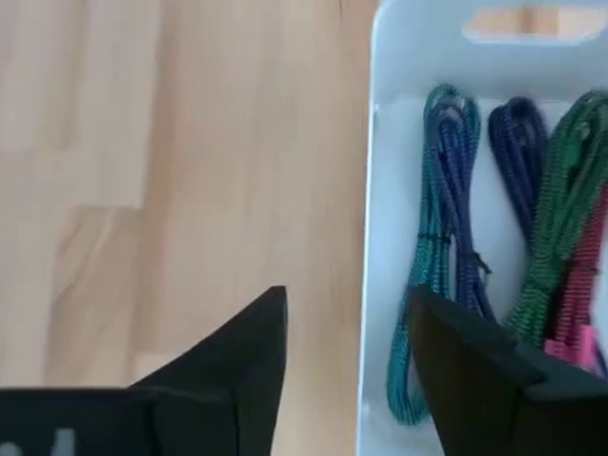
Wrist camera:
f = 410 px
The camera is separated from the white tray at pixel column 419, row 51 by 7.3 inches.
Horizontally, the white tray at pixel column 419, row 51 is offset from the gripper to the right.
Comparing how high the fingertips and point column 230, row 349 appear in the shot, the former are higher.
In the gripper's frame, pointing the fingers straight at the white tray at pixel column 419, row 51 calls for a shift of 1.5 inches to the right and 2.6 inches up.
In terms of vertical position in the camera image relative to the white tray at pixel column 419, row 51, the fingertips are further down.
